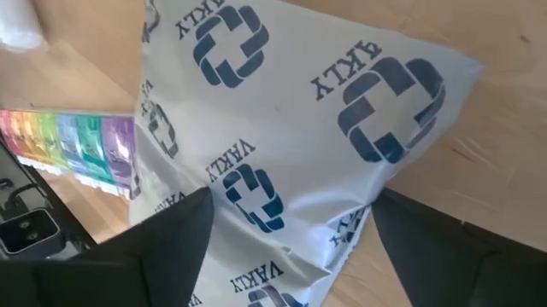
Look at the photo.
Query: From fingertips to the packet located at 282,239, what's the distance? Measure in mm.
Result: 17 mm.
